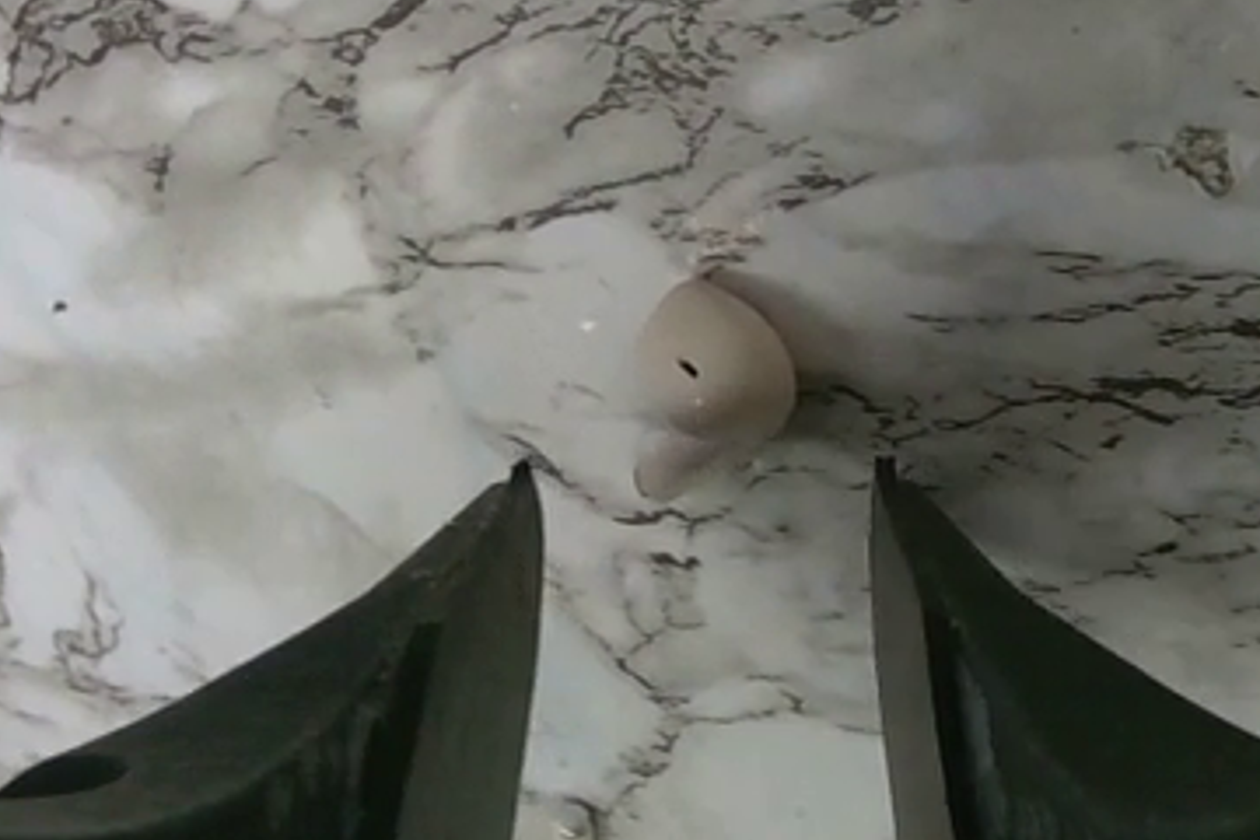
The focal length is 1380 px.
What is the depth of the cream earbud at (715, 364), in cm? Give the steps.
Actual size ≈ 2.1 cm
Opposite edges: (715, 285), (715, 463)
Size in the image = 463 - 285 = 178 px
Depth = focal length · actual size / size in the image = 1380 · 2.1 / 178 = 16.3 cm
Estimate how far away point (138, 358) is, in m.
0.202
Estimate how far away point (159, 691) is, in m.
0.244
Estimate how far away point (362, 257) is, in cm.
17.2
